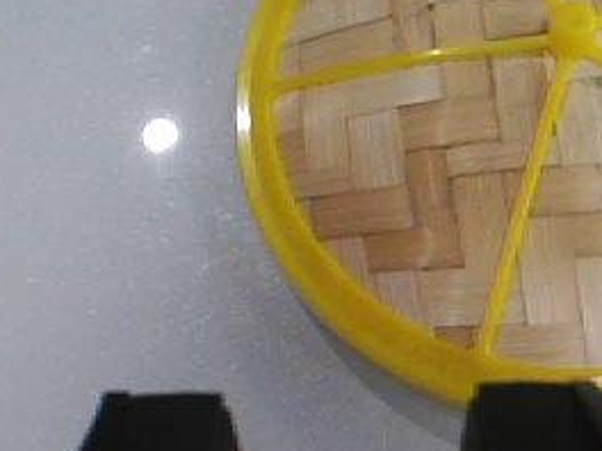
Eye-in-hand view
Please tell me the depth of the spot at pixel x=468, y=240 as seen from the camera. Reply in plain English.

The spot at pixel x=468, y=240 appears at a camera distance of 331 mm.

Is it the spot at pixel x=121, y=151 or the spot at pixel x=523, y=358 that's closer to the camera? Reply in plain English.

The spot at pixel x=121, y=151 and the spot at pixel x=523, y=358 differ in depth, and the closer of them is the spot at pixel x=523, y=358.

Camera-to-spot at pixel x=147, y=103 range? Reply in plain English.

Relative to the camera, the spot at pixel x=147, y=103 sits at a depth of 404 mm.

Camera-to-spot at pixel x=566, y=449 range? Reply in plain English.

The camera sees the spot at pixel x=566, y=449 at a depth of 100 mm.

For this image, determine the depth of the spot at pixel x=441, y=249. Reply in plain English.

From the viewpoint of this photo, the spot at pixel x=441, y=249 is 333 mm away.

For the log: distance between the spot at pixel x=121, y=151 and the spot at pixel x=523, y=358? Reply in plain English.

The straight-line distance between the spot at pixel x=121, y=151 and the spot at pixel x=523, y=358 is 161 mm.

